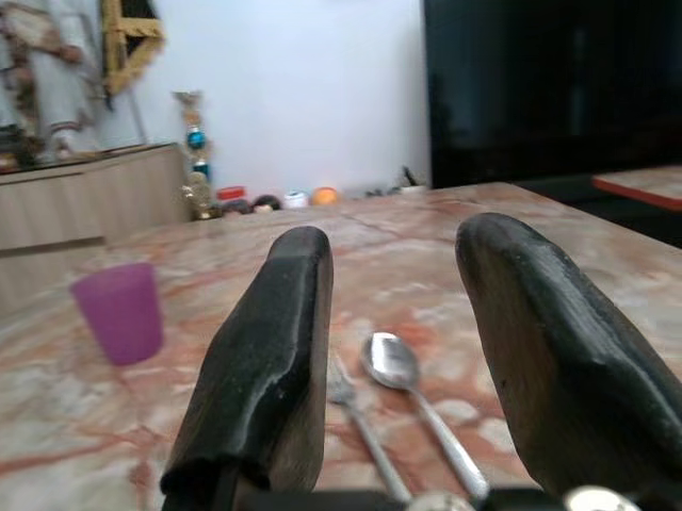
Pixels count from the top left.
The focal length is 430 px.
Could you figure out which of the surface at column 277, row 275 and the surface at column 64, row 401 is farther away? the surface at column 64, row 401
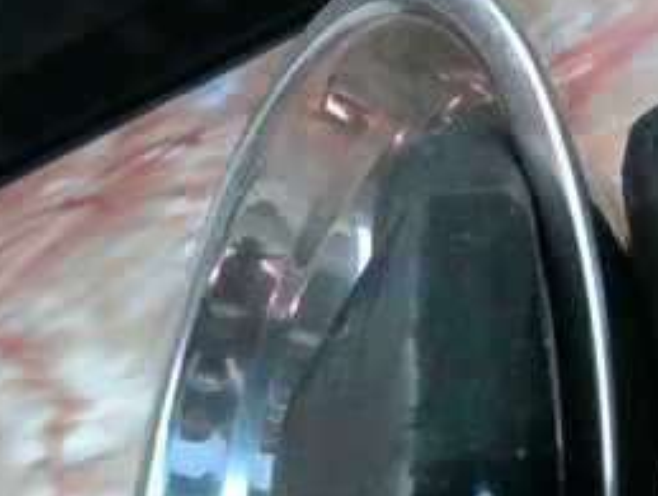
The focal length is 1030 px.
Could you figure out which of the surface at column 133, row 370 and the surface at column 611, row 365 is farther away? the surface at column 133, row 370
